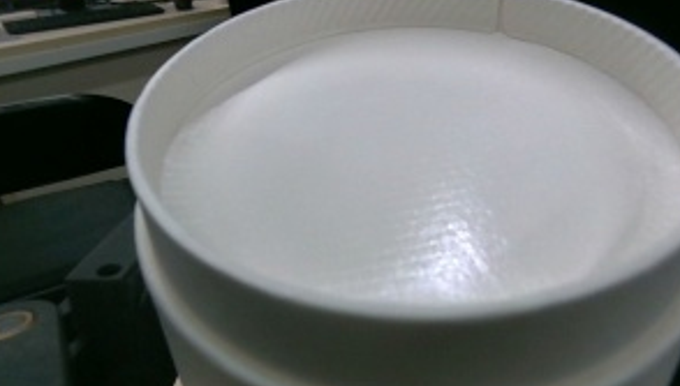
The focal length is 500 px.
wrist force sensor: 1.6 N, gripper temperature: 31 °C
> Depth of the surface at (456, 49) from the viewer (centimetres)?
11.4 cm
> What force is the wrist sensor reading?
1.6 N
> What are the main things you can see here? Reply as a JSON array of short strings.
["white round container", "desk", "keyboard", "black curved object", "dark grey parts"]
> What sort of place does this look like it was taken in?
It looks like an indoor workspace, such as an office or lab.
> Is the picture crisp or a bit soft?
A bit soft and blurry
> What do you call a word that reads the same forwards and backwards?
A word that reads the same in both directions is called a palindrome.
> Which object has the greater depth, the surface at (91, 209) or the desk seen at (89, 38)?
the desk seen at (89, 38)
